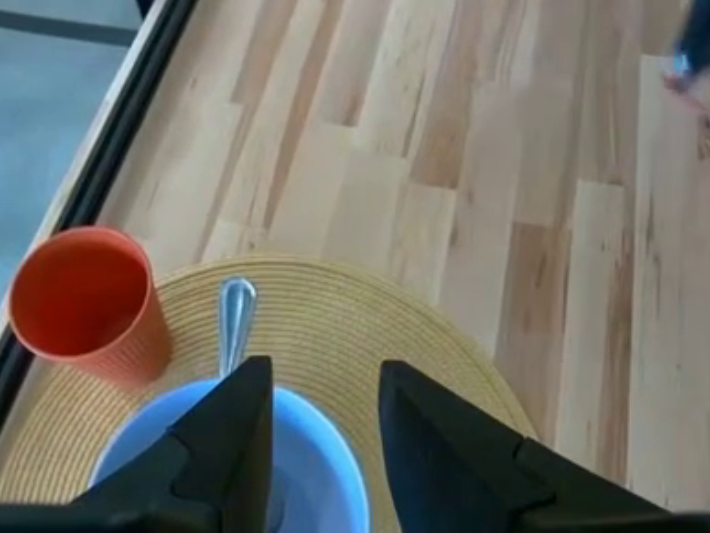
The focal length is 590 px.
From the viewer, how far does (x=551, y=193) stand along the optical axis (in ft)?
1.592

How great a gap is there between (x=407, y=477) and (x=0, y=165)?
1903mm

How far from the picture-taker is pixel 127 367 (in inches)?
13.49

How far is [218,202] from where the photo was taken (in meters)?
0.475

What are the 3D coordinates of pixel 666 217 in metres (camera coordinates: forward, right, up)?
(0.477, 0.233, 0.037)

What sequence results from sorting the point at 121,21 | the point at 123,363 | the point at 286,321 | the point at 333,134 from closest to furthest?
the point at 123,363 < the point at 286,321 < the point at 333,134 < the point at 121,21

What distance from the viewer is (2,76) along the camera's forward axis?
1.814 m

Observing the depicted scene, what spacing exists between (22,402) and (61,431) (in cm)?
3.8

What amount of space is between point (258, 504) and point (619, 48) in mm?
584

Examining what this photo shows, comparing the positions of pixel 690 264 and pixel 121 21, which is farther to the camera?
pixel 121 21

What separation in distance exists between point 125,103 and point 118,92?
1.4 cm

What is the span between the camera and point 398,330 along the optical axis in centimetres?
42.5

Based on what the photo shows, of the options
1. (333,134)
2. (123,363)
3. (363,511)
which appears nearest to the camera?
(363,511)

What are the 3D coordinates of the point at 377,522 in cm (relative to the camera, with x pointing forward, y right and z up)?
(36.3, 1.4, -15.8)

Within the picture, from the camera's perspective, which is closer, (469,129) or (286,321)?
(286,321)

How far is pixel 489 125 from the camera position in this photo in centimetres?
51.6

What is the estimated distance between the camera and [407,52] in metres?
0.556

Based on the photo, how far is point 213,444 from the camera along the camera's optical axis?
68 millimetres

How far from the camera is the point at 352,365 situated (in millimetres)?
411

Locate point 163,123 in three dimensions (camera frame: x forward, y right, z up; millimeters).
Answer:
(513, -170, 126)

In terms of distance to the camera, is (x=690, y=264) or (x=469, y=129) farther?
(x=469, y=129)

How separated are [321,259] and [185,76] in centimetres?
23.4

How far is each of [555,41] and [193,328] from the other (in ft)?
1.351
